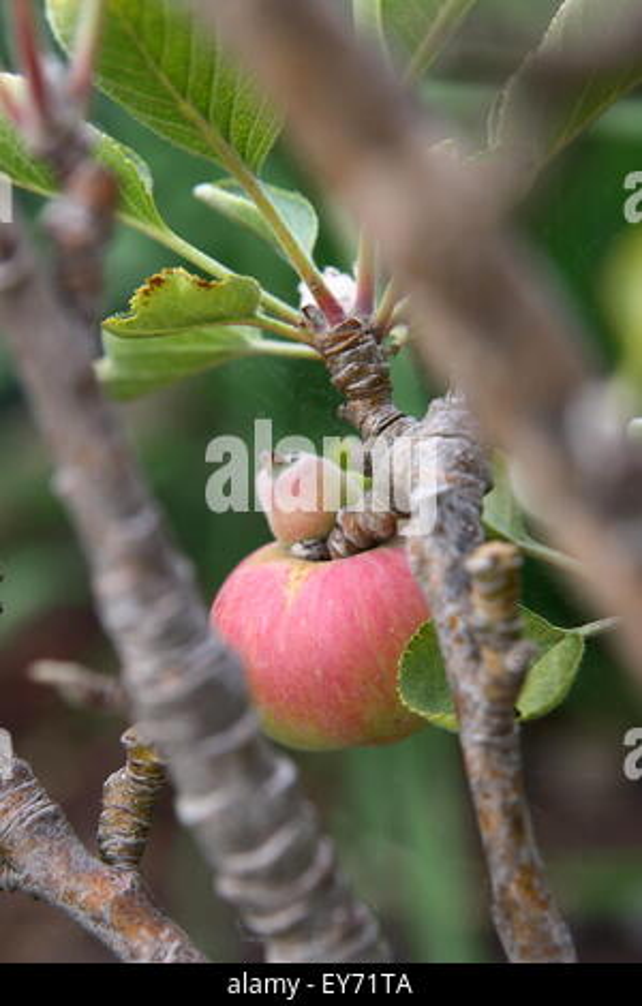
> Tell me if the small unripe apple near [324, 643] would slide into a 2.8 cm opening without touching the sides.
no
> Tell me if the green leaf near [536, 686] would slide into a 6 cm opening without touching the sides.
yes
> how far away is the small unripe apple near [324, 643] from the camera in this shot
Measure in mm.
That's 571 mm.
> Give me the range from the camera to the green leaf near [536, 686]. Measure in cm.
Close to 55.6 cm.
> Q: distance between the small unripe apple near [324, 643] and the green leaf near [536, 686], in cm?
Straight line: 5.8 cm.
